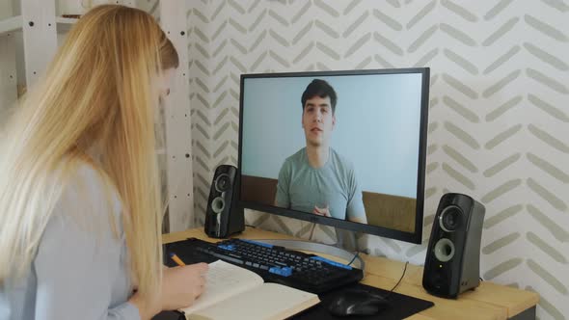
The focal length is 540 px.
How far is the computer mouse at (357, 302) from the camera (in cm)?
99.9
